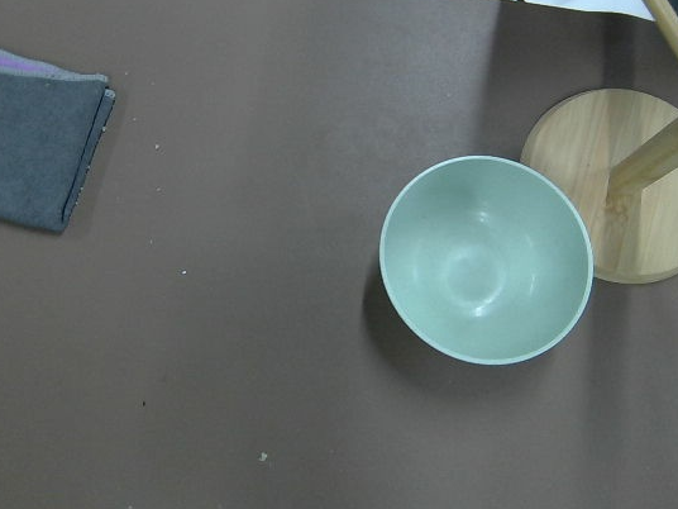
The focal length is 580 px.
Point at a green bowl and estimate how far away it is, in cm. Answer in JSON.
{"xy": [487, 251], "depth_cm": 41.6}
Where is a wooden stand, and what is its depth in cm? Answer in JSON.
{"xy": [633, 161], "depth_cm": 39.2}
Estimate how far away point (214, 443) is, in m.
0.39
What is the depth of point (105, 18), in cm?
48.5
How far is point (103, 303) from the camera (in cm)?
41.8
